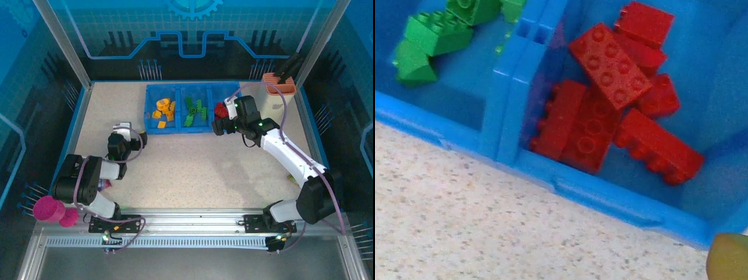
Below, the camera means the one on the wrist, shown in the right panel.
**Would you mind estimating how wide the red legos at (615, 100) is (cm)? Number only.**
3.5

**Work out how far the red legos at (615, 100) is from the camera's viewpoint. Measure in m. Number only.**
0.257

